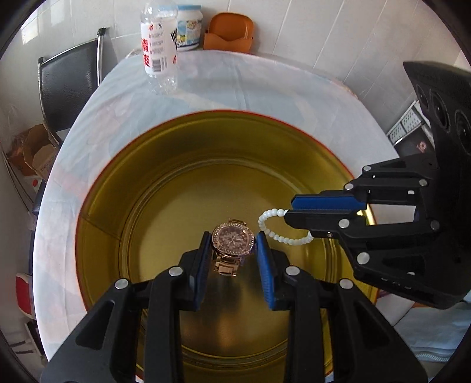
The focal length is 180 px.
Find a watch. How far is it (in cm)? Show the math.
Position in the image: (232, 239)
Edges: (233, 219), (233, 276)
Size in pixels = 276 − 219 = 57 px
Physical size ≈ 4.0 cm
Distance from the camera = focal length × physical size ÷ size in pixels = 180 × 4.0 ÷ 57 = 12.6 cm
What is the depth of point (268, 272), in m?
0.080
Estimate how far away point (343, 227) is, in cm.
9.3
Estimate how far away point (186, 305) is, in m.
0.066
